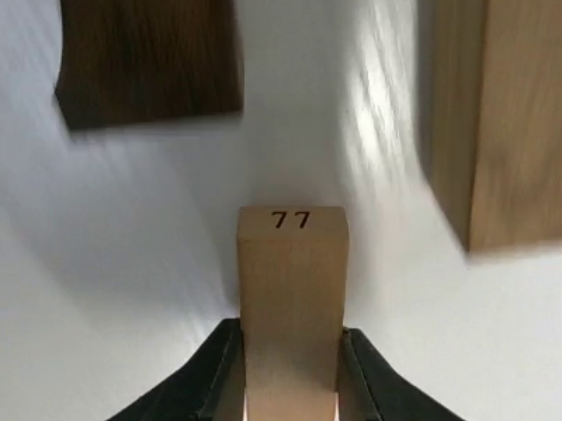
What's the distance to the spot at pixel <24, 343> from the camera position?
around 0.158 metres
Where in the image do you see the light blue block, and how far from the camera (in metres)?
I don't see the light blue block anywhere in the frame.
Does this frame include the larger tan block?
yes
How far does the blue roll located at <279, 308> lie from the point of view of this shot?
I can't spot any blue roll.
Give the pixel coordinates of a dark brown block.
<142, 20>
